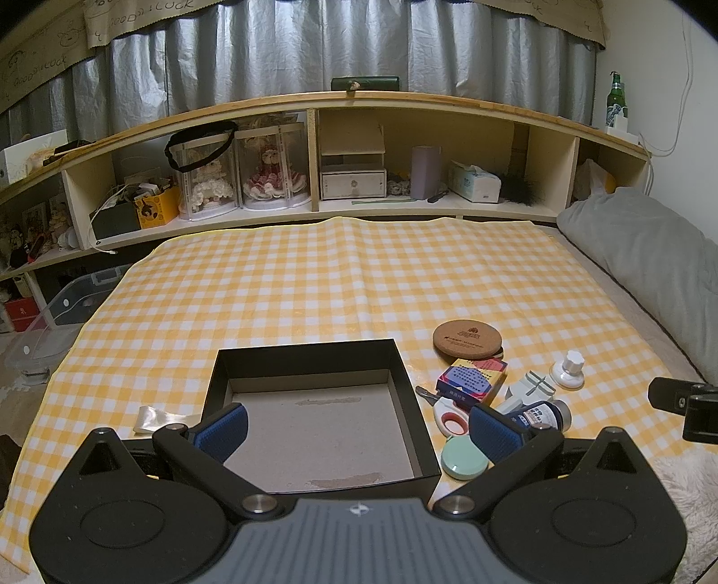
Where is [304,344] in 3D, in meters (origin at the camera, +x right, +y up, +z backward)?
(-0.057, -0.018, -0.358)

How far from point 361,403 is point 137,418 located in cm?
27.7

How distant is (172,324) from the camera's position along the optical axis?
1.534 feet

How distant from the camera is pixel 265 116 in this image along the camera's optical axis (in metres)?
0.664

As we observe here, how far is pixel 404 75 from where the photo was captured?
2.647 feet

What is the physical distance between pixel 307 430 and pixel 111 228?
33.81 inches

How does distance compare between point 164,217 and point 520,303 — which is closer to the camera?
point 520,303

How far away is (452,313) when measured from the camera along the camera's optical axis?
51.1cm

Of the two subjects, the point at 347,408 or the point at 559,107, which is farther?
the point at 559,107

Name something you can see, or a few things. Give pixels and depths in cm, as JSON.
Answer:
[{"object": "box", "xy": [314, 418], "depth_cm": 35.9}]

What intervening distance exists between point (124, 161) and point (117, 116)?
0.176m

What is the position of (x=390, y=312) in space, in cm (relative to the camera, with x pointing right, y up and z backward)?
(5.0, 2.3, -51.1)

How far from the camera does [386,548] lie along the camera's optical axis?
4.8cm

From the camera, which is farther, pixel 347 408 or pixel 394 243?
pixel 394 243

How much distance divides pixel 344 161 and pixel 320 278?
41.9cm

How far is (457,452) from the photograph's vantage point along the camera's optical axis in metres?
0.313

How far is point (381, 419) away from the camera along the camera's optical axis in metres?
0.361

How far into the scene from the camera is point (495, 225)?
751 mm
